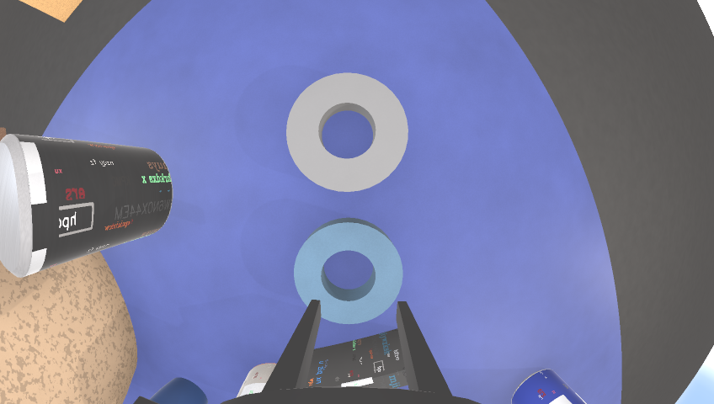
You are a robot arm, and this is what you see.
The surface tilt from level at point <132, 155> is 90°.
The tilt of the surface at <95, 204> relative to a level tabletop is 90°.
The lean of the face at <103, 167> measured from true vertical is 0°.
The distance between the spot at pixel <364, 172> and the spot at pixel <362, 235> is 3.5 cm.
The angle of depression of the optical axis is 85°.
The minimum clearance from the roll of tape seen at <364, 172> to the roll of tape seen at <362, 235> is 1.7 cm.
